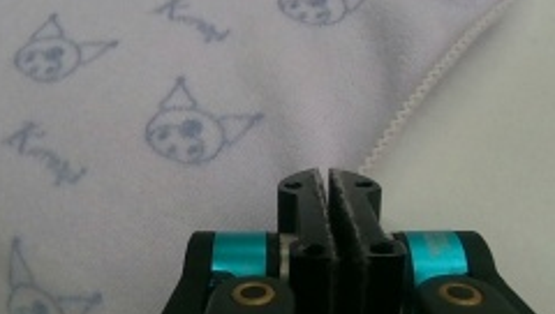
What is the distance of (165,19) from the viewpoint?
179 mm

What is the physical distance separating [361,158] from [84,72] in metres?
0.097

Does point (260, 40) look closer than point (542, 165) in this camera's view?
No

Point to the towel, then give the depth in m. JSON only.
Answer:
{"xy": [70, 70], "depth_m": 0.168}

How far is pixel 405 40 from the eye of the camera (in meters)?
0.160

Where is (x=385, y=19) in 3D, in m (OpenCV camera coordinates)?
(0.035, -0.044, 0.168)

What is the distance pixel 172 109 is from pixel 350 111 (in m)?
0.054

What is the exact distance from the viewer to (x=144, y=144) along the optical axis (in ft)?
0.473

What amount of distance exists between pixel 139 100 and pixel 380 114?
0.243 feet

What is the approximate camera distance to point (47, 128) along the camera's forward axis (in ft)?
0.502

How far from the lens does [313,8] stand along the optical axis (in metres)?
0.175

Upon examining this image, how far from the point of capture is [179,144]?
0.143m

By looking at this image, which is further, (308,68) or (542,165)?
(308,68)

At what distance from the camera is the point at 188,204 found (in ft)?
0.405

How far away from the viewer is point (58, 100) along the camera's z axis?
0.162 m

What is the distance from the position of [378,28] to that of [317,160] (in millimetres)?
59

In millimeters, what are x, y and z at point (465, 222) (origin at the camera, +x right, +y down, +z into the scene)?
(42, 15, 111)

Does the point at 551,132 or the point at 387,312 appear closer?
the point at 387,312
